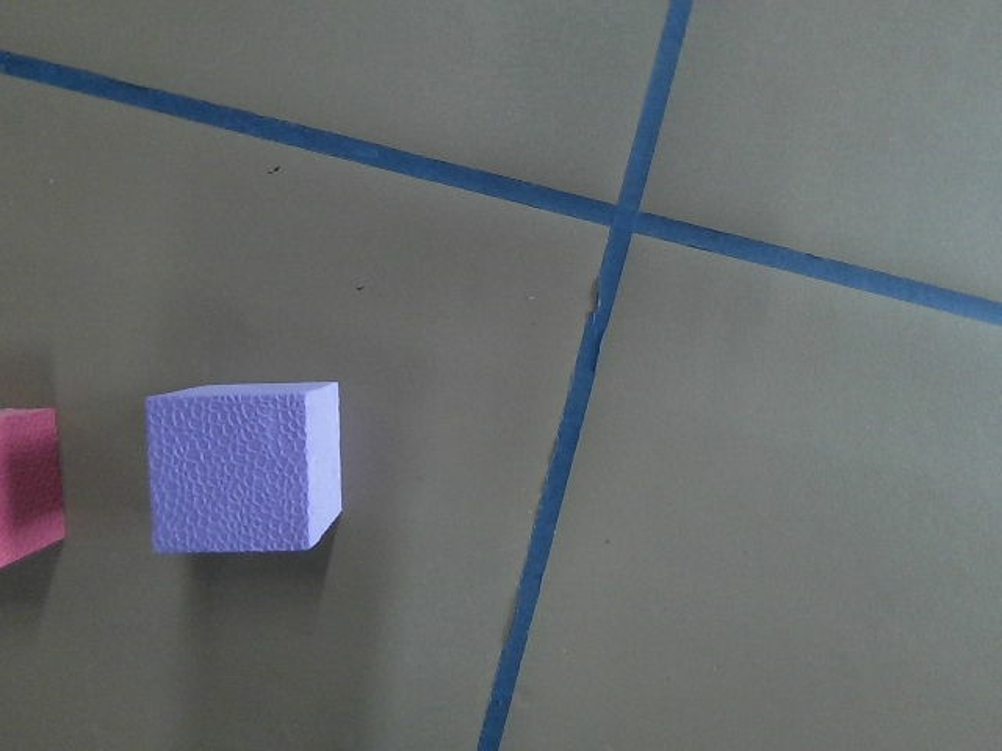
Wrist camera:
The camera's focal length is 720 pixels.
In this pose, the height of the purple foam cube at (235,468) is 62 mm.
